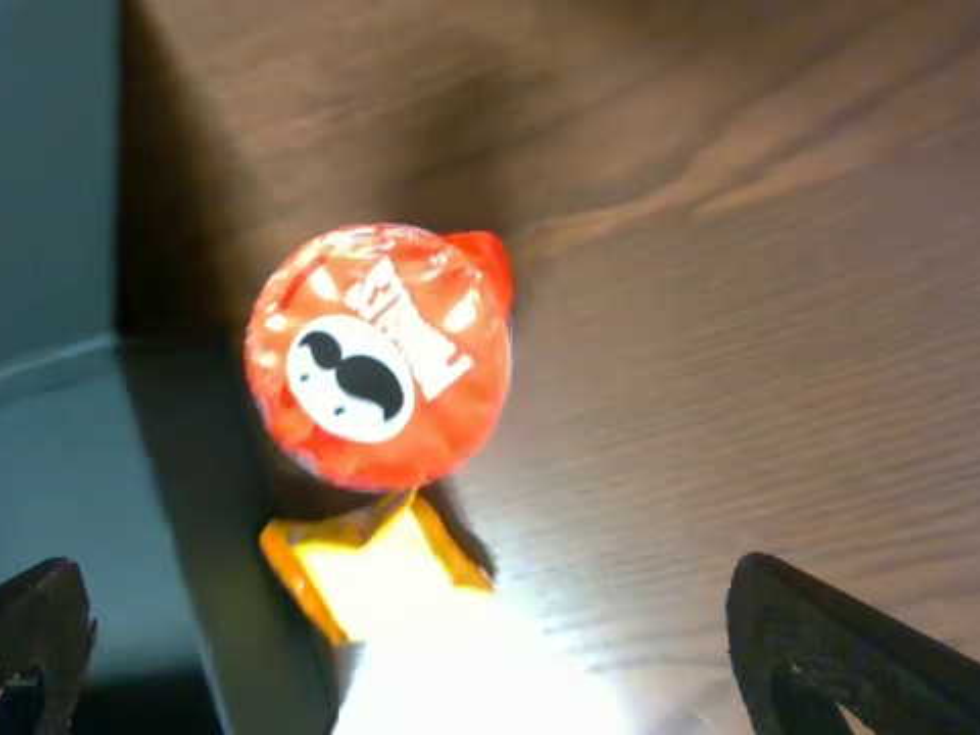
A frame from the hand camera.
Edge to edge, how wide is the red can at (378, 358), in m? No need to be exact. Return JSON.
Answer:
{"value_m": 0.07}
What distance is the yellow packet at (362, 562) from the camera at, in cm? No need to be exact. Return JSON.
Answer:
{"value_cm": 26}
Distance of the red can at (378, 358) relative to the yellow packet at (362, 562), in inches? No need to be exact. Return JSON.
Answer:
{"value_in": 5}
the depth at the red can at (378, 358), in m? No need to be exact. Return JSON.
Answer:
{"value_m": 0.18}
